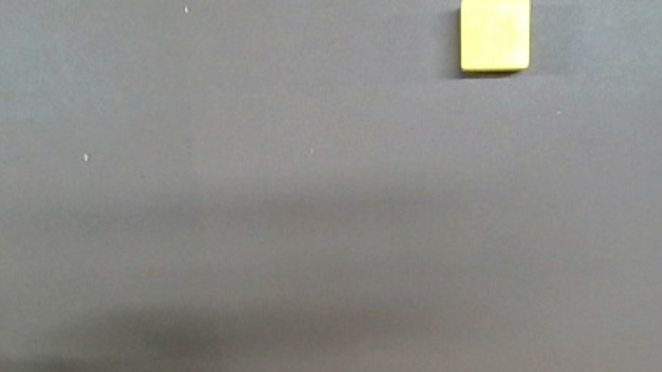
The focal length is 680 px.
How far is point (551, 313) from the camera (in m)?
0.590
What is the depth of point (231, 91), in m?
0.559
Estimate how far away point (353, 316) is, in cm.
60.4
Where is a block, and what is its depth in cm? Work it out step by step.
Pixel: (495, 35)
Opposite edges: (460, 34), (530, 34)
Span in pixels = 530 − 460 = 70 px
Actual span ≈ 5.0 cm
Distance = focal length × actual span ÷ span in pixels = 680 × 5.0 ÷ 70 = 48.6 cm
